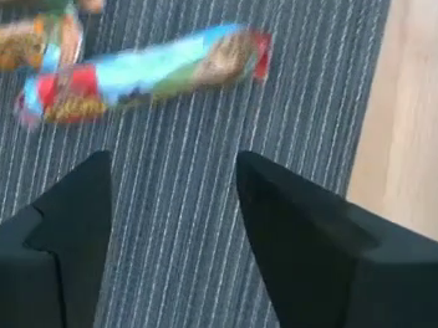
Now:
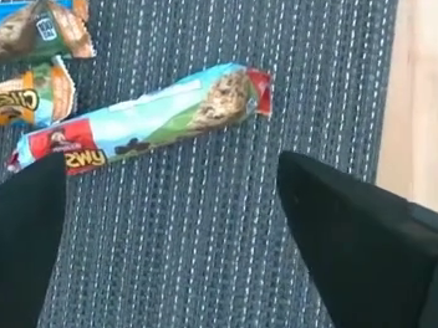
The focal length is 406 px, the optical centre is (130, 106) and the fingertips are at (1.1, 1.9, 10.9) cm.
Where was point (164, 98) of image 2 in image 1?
[169, 52]
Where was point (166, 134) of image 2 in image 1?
[167, 86]
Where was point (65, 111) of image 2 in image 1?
[71, 56]
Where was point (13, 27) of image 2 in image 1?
out of view
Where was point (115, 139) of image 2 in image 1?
[118, 88]
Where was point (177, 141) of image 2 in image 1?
[177, 97]
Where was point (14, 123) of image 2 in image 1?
[21, 65]
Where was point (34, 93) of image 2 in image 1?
[43, 39]
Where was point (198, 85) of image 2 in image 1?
[201, 42]
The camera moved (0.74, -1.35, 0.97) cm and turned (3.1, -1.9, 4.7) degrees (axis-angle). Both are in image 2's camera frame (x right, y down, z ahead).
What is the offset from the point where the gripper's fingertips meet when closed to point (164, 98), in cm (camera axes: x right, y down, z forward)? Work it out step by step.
Match in image 1: (169, 52)
Lens distortion: small
Without the rotation = (169, 52) rotated by (-3.1, 1.9, -4.7) degrees = (179, 70)
Shift in y = 70 - 98 = -28 px
Pixels from centre = 70 - 106 = -36 px
Depth = (focal length · move down - pixels from centre · move ahead) / shift = (406 · (-1.35) - (-36) · 0.97) / (-28) = (-548.1 - (-34.92)) / (-28) = -513.18 / (-28) = 18.3 cm
Right of the camera = (x - centre x) · depth / focal length = (164 - 130) · 18.3 / 406 = 1.5 cm
Down from the camera = (y - centre y) · depth / focal length = (98 - 106) · 18.3 / 406 = -0.4 cm
From the fingertips = (right, down, depth) - fingertips = (1.5, -0.4, 18.3) - (1.1, 1.9, 10.9) = (0.4, -2.3, 7.4) cm
Between the fingers? no
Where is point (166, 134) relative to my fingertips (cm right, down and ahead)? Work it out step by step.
Match in image 1: (167, 86)
Lens distortion: small
Without the rotation = (167, 86) rotated by (-3.1, 1.9, -4.7) degrees = (180, 104)
Shift in y = 104 - 134 = -30 px
Pixels from centre = 104 - 106 = -2 px
Depth = (focal length · move down - pixels from centre · move ahead) / shift = (406 · (-1.35) - (-2) · 0.97) / (-30) = (-548.1 - (-1.94)) / (-30) = -546.16 / (-30) = 18.2 cm
Right of the camera = (x - centre x) · depth / focal length = (166 - 130) · 18.2 / 406 = 1.6 cm
Down from the camera = (y - centre y) · depth / focal length = (134 - 106) · 18.2 / 406 = 1.3 cm
From the fingertips = (right, down, depth) - fingertips = (1.6, 1.3, 18.2) - (1.1, 1.9, 10.9) = (0.5, -0.6, 7.3) cm
Between the fingers? no
